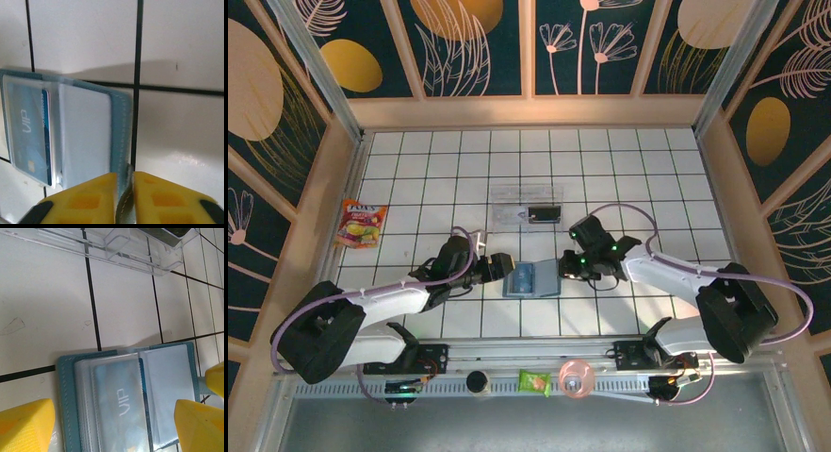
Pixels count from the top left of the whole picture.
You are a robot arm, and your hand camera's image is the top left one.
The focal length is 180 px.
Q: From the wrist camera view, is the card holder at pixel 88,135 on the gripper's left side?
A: yes
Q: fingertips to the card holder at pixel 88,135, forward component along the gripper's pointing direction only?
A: about 0.05 m
